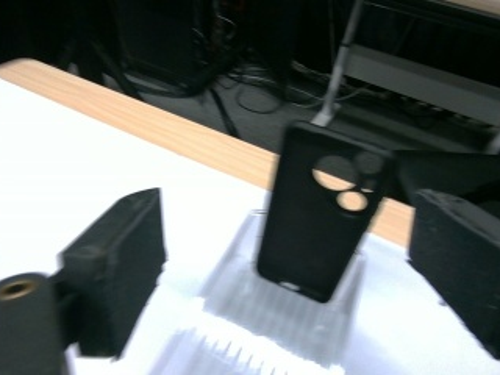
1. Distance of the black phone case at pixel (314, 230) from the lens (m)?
0.266 m
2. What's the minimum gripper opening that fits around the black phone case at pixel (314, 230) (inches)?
2.9 in
